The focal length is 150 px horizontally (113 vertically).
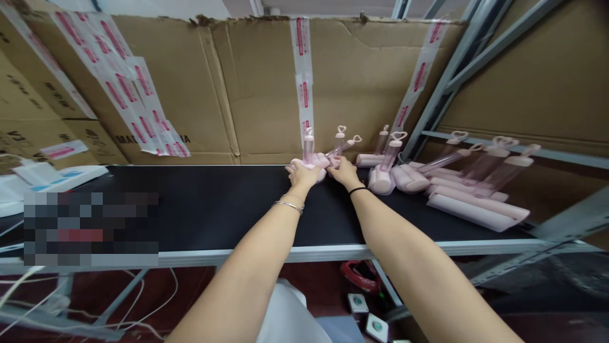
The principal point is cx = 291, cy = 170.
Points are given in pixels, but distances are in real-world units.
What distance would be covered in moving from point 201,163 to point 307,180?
0.434 m

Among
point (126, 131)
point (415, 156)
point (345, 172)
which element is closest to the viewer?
point (345, 172)

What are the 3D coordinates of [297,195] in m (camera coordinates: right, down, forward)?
(0.012, 0.063, 0.288)

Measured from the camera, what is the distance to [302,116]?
476 mm

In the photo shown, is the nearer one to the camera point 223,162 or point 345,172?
point 345,172

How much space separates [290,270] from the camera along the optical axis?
35.91 inches

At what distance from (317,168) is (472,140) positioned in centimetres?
39.6

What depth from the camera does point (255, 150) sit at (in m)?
0.557

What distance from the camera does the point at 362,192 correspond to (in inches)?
12.16

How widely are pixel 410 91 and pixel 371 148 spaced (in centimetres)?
23.0

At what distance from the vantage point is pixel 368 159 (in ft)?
1.726

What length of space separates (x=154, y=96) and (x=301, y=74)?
418 millimetres

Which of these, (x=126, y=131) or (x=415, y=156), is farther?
(x=415, y=156)

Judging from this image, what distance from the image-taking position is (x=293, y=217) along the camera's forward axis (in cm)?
24.6

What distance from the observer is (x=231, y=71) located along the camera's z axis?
1.315 feet

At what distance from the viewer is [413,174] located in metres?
0.384

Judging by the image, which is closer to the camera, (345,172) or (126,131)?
(345,172)

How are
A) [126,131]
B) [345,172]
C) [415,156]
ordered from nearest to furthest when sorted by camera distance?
1. [345,172]
2. [126,131]
3. [415,156]

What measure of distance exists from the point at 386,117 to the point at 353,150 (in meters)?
0.168

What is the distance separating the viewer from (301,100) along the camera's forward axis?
0.448 m

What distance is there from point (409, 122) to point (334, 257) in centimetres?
57.3

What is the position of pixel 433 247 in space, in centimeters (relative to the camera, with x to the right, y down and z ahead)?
(17.6, 12.7, 18.8)

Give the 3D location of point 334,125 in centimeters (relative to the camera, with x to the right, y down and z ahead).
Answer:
(14.0, -19.4, 49.3)
